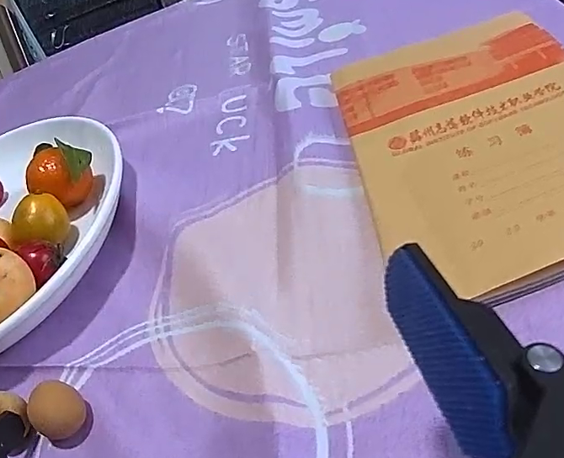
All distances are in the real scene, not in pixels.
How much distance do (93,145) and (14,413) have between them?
215 mm

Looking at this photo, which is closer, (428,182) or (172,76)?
(428,182)

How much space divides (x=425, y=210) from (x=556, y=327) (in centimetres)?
8.8

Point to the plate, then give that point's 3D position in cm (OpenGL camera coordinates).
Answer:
(103, 221), at (-9.7, 0.2, -27.1)

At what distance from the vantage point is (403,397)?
0.626 ft

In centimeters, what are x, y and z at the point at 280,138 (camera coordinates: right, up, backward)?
(-0.1, 5.8, -32.8)

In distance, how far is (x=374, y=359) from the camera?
0.206 m

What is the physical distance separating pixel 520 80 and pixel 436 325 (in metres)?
0.240

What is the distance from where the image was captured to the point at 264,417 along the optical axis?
20.1cm

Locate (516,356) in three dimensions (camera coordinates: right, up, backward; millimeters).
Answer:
(41, -24, -82)

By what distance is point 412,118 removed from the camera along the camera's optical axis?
0.961ft

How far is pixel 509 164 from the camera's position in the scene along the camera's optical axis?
0.242 meters

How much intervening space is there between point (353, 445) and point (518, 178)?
0.143 m

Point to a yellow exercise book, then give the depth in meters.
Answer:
(524, 146), 0.246 meters

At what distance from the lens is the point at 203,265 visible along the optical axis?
10.77 inches

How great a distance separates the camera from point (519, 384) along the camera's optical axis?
0.078 meters

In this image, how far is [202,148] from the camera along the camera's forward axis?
0.355 m

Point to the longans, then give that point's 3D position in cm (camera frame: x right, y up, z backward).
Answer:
[57, 409], at (-9.4, -8.5, -20.6)

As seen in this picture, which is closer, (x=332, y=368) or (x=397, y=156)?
(x=332, y=368)

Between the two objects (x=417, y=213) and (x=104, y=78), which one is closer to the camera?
(x=417, y=213)
